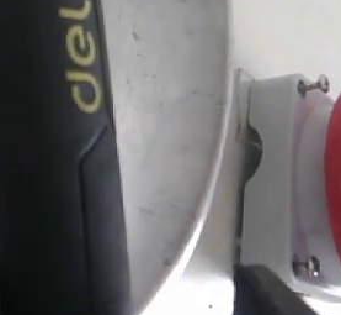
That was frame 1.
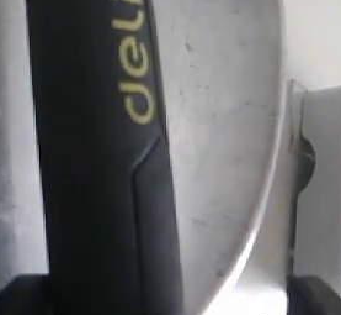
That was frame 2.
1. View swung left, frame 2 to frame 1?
no
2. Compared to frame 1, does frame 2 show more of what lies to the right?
no
